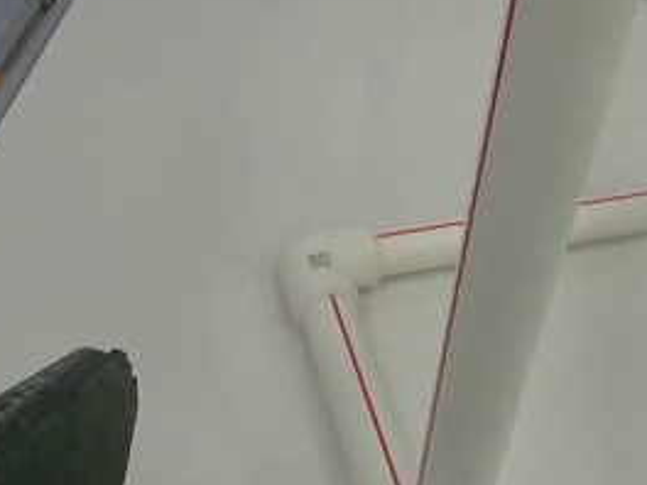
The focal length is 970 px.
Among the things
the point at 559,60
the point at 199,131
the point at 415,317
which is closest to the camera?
the point at 559,60

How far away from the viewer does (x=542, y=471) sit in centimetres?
42.1

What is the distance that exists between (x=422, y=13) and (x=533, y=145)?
0.520 meters

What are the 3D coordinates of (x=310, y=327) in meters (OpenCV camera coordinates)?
(-0.005, 0.040, 0.459)

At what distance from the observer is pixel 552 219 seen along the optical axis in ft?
0.667

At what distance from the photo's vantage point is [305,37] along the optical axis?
26.08 inches

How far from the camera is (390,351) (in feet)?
1.535

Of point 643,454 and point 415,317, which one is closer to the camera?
point 643,454

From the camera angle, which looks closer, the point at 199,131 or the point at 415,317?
the point at 415,317

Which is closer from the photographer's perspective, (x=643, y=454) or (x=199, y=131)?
(x=643, y=454)

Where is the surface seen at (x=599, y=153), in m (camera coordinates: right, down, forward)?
(0.171, -0.055, 0.582)

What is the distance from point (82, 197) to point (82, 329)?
96 mm

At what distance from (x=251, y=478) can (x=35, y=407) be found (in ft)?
1.006

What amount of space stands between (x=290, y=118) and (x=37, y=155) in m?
0.147

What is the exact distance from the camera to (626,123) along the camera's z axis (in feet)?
1.987

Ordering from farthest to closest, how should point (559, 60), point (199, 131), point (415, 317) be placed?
point (199, 131) > point (415, 317) > point (559, 60)

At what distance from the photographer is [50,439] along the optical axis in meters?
0.122

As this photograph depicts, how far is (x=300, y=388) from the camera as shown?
452 millimetres

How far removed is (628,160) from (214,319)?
0.274 m

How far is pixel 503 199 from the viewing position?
20.2 centimetres

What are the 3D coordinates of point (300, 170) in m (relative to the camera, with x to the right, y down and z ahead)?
(-0.012, -0.042, 0.565)

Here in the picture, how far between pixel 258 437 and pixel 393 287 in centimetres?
11.3

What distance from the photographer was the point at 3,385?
456 mm
